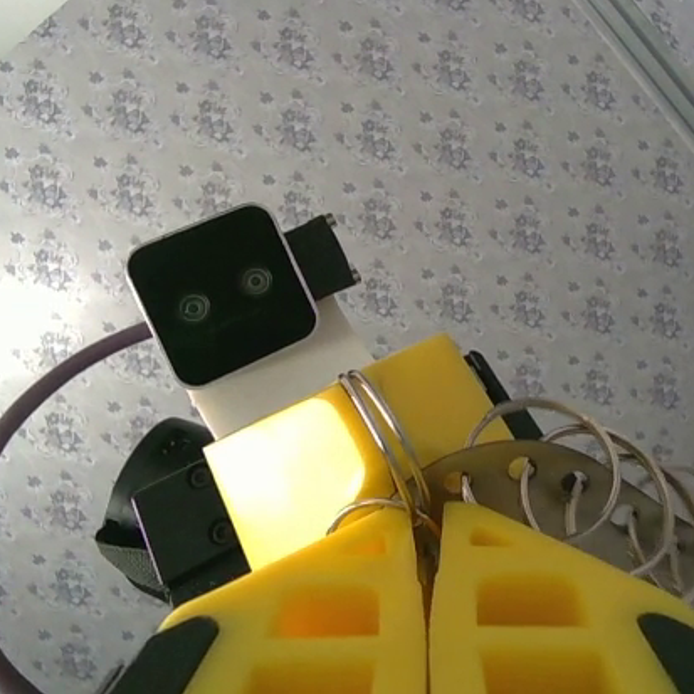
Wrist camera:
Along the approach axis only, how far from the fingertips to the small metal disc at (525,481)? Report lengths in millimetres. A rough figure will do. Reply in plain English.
10 mm more.
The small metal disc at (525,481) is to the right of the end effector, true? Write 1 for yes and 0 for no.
1
